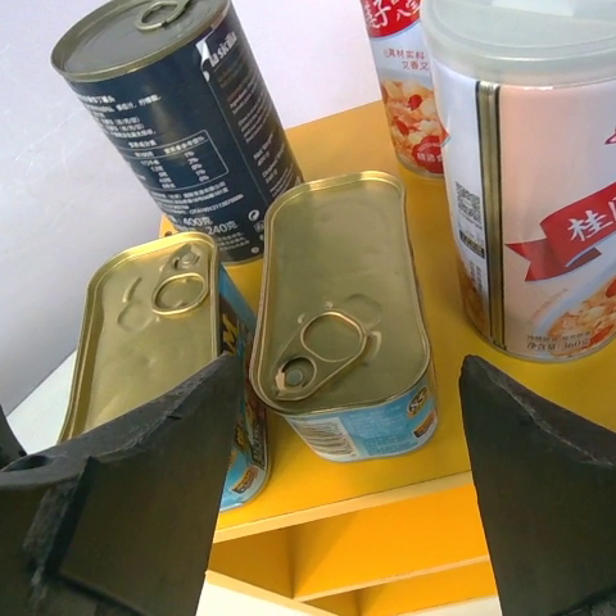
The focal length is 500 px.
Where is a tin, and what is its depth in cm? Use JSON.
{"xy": [342, 358], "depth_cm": 15.4}
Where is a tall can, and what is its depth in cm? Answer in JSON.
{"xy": [570, 99], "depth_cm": 10.2}
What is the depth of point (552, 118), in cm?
10.6
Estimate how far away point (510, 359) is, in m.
0.192
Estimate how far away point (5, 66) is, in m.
0.607
